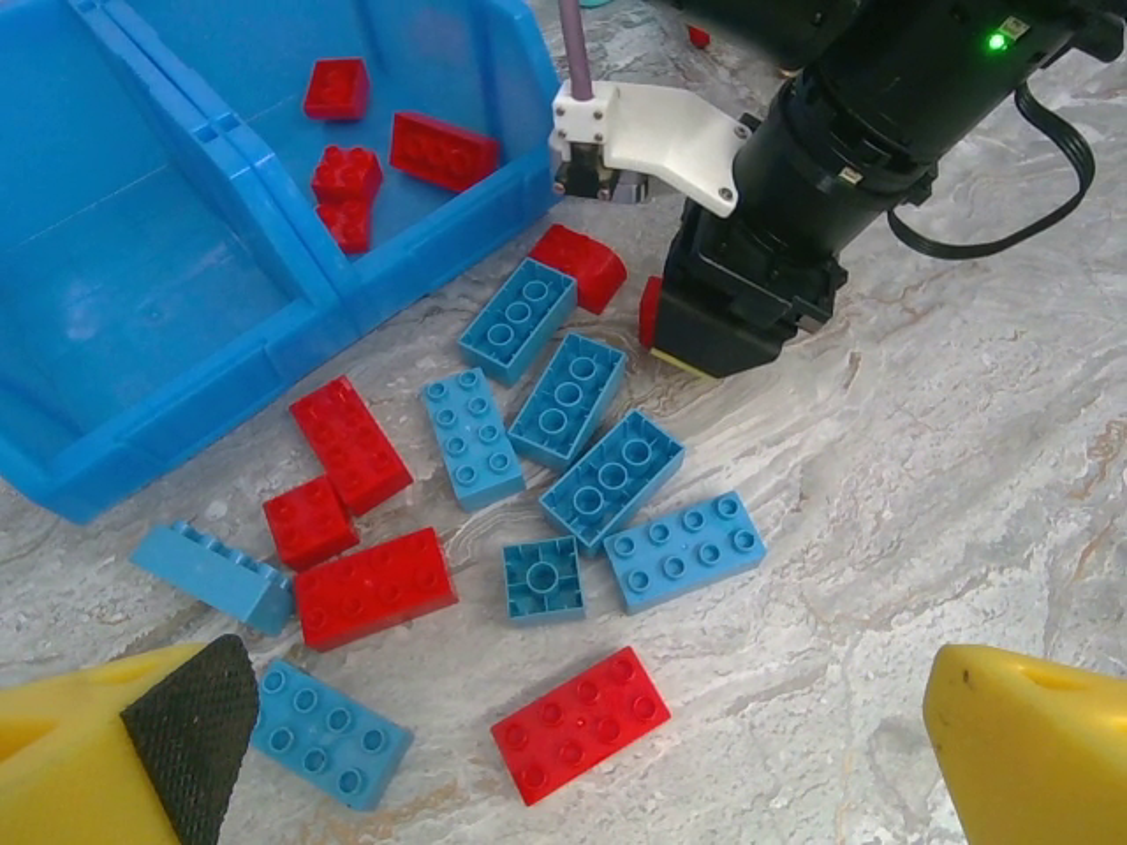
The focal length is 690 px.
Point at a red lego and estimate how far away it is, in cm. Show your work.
Location: (361, 594)
Edge pixels: (300, 617), (445, 563)
Size in pixels = √((445 − 300)² + (617 − 563)²) = 155 px
Actual size ≈ 6.4 cm
Depth = focal length × actual size / size in pixels = 690 × 6.4 / 155 = 28.5 cm
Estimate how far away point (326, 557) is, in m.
0.315
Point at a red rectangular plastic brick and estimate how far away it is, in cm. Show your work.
Location: (557, 738)
Edge pixels: (510, 766), (650, 682)
Size in pixels = √((650 − 510)² + (766 − 682)²) = 163 px
Actual size ≈ 6.2 cm
Depth = focal length × actual size / size in pixels = 690 × 6.2 / 163 = 26.2 cm
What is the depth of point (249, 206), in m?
0.291
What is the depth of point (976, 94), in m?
0.202
